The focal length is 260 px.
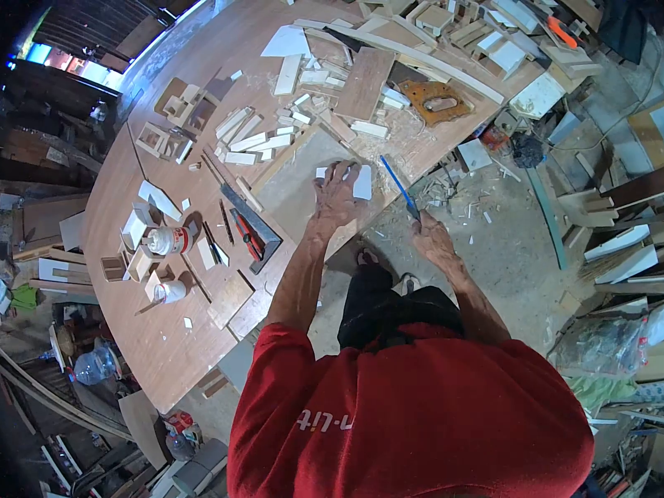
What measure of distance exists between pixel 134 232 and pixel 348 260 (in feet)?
3.409

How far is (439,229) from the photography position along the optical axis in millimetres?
451

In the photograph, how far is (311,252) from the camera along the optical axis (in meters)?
0.433

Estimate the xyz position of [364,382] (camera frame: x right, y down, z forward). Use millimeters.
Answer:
(34, 145, 250)

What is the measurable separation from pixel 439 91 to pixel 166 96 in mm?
784

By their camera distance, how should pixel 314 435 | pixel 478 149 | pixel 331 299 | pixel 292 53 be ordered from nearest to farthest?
pixel 314 435
pixel 292 53
pixel 478 149
pixel 331 299

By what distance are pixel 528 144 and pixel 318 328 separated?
1629 millimetres

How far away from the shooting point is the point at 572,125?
0.843m

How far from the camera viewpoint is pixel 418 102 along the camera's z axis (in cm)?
50.3

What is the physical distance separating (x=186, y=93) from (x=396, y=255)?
3.886 feet

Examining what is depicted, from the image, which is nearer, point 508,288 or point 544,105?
point 544,105

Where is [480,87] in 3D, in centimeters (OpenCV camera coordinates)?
(33.3, -38.3, 43.1)

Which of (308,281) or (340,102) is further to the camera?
(340,102)

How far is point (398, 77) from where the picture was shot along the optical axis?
1.690ft

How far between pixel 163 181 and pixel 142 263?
29.4cm

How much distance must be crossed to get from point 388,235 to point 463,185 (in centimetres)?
48.1

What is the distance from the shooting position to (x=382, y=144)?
55.1 cm

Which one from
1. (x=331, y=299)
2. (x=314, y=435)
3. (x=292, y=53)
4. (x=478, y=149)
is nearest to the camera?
(x=314, y=435)

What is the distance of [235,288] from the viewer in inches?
25.66

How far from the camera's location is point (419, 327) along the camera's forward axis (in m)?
0.407

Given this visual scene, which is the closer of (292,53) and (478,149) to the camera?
(292,53)

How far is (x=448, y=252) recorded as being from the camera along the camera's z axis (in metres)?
0.435

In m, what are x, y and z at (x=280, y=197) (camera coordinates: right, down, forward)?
(-0.126, -0.125, 0.601)
